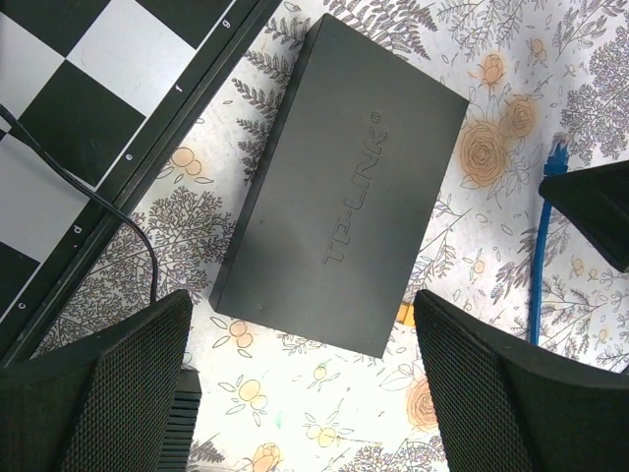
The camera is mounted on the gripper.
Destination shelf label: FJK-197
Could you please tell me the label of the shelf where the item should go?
FJK-197
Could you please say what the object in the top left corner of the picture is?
A chessboard
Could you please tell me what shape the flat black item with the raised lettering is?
Rectangular
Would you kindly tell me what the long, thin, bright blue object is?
A network cable
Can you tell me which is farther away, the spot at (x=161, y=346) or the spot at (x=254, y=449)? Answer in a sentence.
Given the spot at (x=161, y=346) and the spot at (x=254, y=449), the farther one from the lens is the spot at (x=254, y=449).
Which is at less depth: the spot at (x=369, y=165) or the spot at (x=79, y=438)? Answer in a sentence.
Depth-wise, of the spot at (x=369, y=165) and the spot at (x=79, y=438), the nearer is the spot at (x=79, y=438).
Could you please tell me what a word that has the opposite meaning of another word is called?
A word with the opposite meaning of another is called an antonym.
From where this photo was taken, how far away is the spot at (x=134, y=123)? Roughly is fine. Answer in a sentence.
From the viewpoint of this photo, the spot at (x=134, y=123) is 17 centimeters away.
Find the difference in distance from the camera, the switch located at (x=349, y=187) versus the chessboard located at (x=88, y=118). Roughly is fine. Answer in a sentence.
Compared with the chessboard located at (x=88, y=118), the switch located at (x=349, y=187) is farther from the lens by 6 centimeters.
